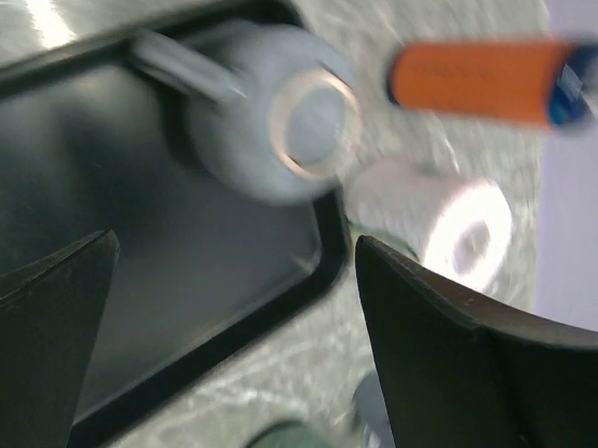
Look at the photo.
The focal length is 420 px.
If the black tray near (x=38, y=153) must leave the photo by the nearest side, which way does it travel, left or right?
Left
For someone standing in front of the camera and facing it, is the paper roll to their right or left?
Left
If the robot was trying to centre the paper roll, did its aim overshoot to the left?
Yes
